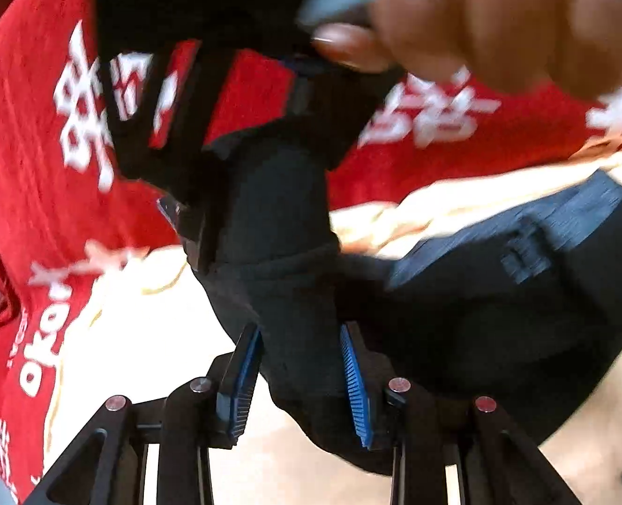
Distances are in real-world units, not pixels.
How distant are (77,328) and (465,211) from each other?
555mm

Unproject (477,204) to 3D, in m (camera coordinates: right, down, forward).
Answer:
(0.192, -0.055, 0.288)

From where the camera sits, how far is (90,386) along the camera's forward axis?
253 mm

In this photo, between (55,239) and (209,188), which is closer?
(209,188)

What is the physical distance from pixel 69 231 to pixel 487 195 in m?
0.570

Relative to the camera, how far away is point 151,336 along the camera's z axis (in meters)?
0.284

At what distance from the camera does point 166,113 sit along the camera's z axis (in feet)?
0.807

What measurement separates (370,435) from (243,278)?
0.066 meters

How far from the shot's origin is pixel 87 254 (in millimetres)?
345

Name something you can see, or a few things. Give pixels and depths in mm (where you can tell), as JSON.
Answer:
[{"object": "cream cloth", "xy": [136, 357], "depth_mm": 269}, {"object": "red blanket", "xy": [42, 146]}]

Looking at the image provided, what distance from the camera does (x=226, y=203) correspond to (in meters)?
0.095

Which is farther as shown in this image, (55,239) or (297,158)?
(55,239)

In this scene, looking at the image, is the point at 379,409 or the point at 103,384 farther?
the point at 103,384

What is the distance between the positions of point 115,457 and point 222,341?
227mm

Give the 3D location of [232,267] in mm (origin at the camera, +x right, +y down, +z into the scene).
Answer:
(-28, 5, 99)

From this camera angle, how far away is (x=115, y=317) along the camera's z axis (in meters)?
0.315

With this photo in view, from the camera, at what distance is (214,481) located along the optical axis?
0.173m

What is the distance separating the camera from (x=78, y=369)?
273 millimetres
